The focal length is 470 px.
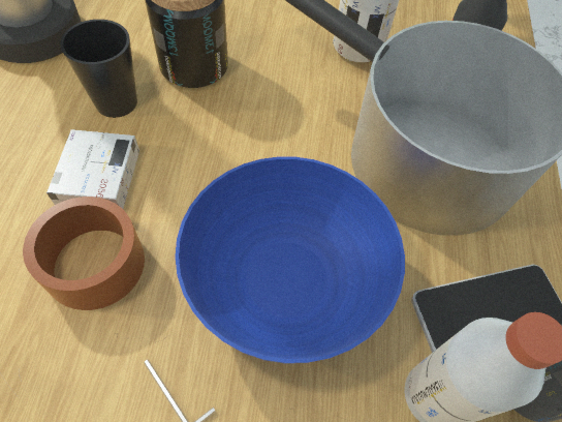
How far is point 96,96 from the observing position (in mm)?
527

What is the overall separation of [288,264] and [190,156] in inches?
6.81

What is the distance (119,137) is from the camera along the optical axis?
51.0 centimetres

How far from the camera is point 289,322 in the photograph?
43.4 cm

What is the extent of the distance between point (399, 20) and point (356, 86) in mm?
154

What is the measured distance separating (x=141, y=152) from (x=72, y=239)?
0.407 feet

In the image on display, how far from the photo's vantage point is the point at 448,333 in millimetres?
433

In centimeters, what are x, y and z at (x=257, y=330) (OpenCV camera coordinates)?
(-2.1, 10.8, 42.0)

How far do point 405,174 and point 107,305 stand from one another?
0.305 meters

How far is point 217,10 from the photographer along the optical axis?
0.519m

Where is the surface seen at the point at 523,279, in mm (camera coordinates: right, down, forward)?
(243, 69, 467)

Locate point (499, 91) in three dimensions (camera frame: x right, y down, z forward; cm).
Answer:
(25.1, -13.6, 54.3)

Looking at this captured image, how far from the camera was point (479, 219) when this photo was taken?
474 mm

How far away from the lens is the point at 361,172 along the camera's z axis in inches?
20.22

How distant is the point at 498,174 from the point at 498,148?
0.182 metres

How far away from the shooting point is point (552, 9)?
6.990 feet

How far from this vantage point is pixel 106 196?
47.0cm

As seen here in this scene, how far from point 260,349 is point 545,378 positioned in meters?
0.222
